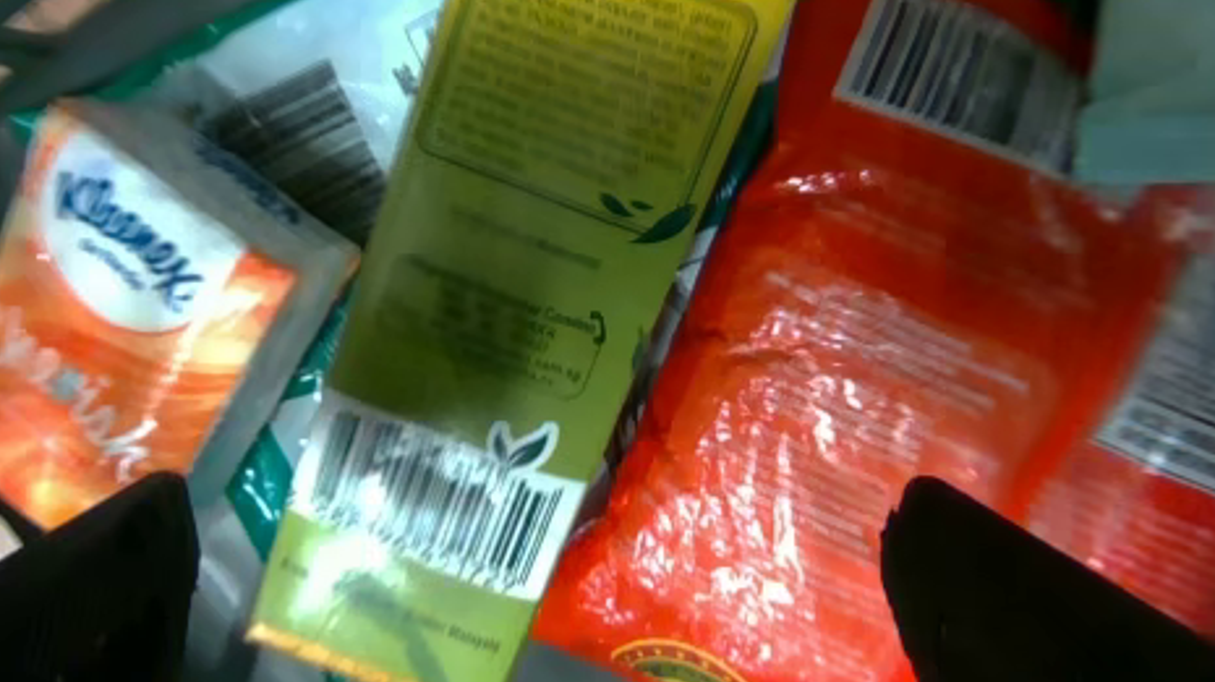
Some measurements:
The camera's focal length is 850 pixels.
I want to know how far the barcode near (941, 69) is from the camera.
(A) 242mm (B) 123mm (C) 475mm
(B)
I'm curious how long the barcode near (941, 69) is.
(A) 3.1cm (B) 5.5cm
(A)
